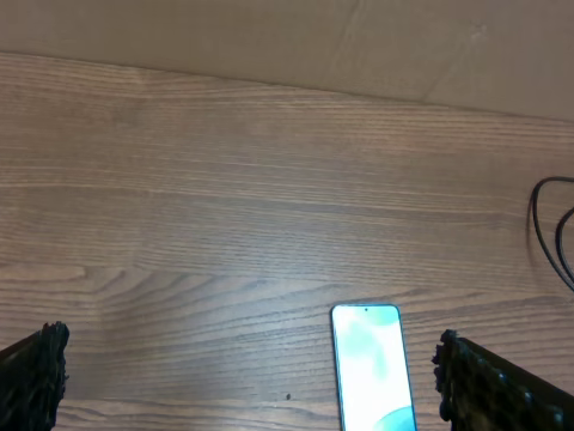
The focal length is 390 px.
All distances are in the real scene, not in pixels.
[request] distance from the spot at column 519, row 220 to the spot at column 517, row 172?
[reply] Around 6.9 cm, point to point.
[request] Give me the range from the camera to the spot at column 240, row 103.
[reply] Maybe 48.6 cm.
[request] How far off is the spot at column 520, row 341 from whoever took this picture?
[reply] Estimated at 45.7 cm.
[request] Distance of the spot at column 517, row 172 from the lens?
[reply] Depth: 53.9 cm.
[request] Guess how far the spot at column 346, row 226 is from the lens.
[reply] 45.9 cm.
